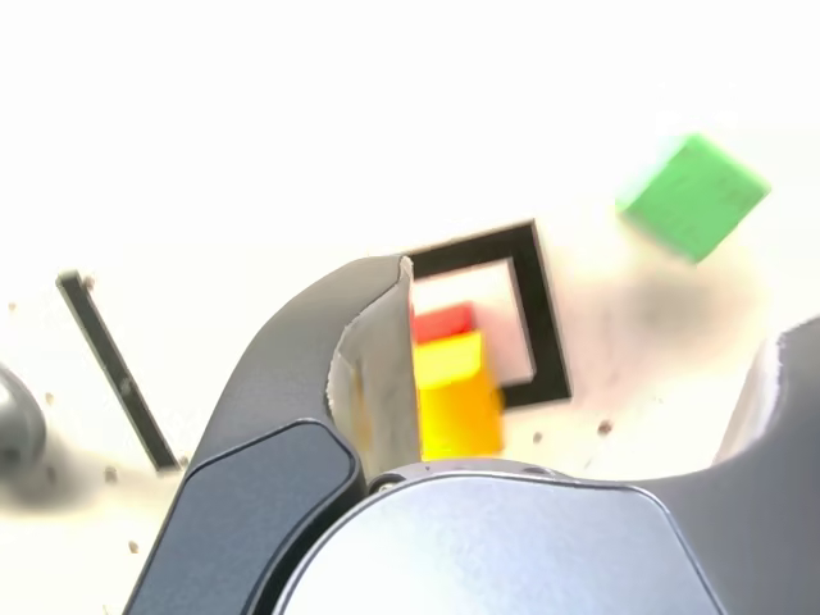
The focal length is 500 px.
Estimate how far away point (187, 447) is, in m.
0.34
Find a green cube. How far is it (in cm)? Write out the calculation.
Location: (701, 192)
Endpoints: (662, 167), (730, 232)
Span in the image = sqrt((730 - 662)^2 + (232 - 167)^2) = 94 px
Actual span: about 3.9 cm
Depth = focal length * actual span / span in the image = 500 * 3.9 / 94 = 20.7 cm
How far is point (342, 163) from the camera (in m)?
0.26
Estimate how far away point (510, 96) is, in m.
0.24
